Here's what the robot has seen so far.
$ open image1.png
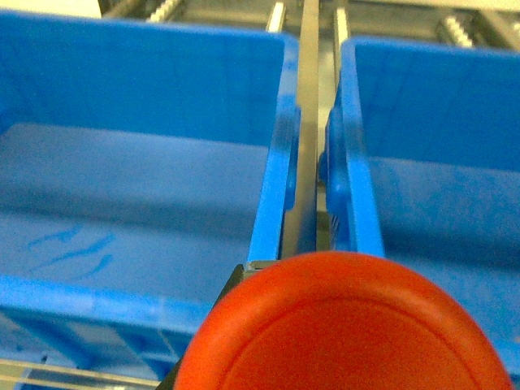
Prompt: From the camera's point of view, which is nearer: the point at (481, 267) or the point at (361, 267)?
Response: The point at (361, 267).

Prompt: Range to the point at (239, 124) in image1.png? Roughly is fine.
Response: Roughly 44 cm.

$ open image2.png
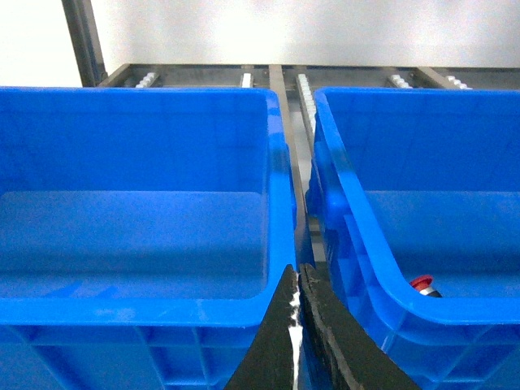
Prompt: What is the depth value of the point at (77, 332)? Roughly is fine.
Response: Roughly 17 cm.

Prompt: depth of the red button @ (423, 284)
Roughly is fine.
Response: Roughly 33 cm.

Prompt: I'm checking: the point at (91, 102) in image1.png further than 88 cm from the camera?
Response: No.

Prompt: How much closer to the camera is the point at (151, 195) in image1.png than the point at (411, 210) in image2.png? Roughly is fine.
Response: 7 cm.

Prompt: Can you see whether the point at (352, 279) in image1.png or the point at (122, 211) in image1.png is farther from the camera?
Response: The point at (122, 211) in image1.png.

